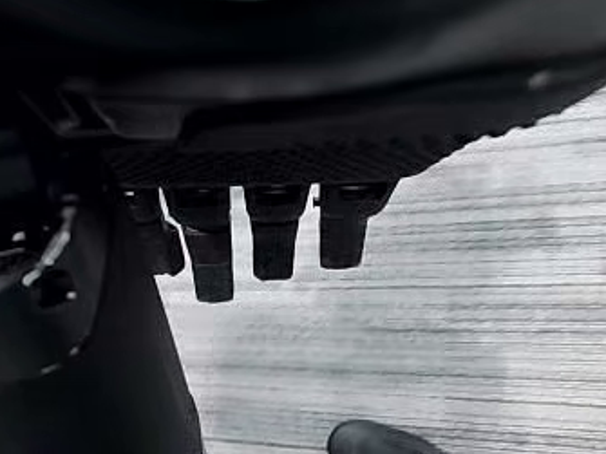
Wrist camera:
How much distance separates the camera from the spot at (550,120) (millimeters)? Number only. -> 641
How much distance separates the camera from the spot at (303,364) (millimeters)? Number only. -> 597
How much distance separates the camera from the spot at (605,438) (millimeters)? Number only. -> 535
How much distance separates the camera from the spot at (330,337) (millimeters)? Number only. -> 603
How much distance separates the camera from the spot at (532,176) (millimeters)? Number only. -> 625
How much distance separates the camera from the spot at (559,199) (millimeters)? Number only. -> 612
